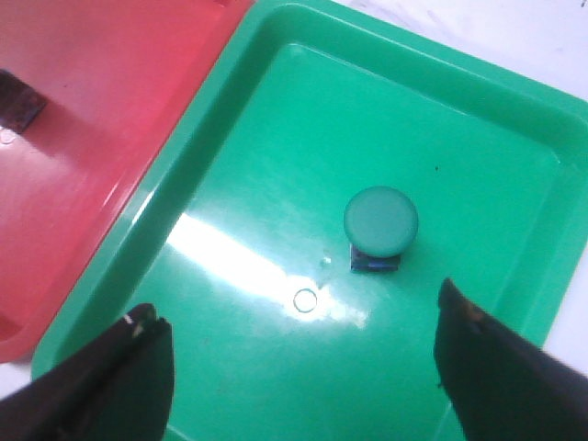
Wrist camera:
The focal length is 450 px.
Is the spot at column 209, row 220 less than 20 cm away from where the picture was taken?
no
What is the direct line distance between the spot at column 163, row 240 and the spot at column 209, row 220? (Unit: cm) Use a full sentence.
distance from the spot at column 163, row 240 to the spot at column 209, row 220 is roughly 3.4 cm
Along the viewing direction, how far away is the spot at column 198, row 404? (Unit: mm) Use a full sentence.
The camera is separated from the spot at column 198, row 404 by 287 mm.
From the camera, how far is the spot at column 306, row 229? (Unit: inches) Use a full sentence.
In this image, the depth of the spot at column 306, row 229 is roughly 12.2 in.
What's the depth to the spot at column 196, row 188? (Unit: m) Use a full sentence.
The spot at column 196, row 188 is at a depth of 0.323 m.
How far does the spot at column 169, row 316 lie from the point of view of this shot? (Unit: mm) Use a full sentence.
The distance from the camera to the spot at column 169, row 316 is 303 mm.
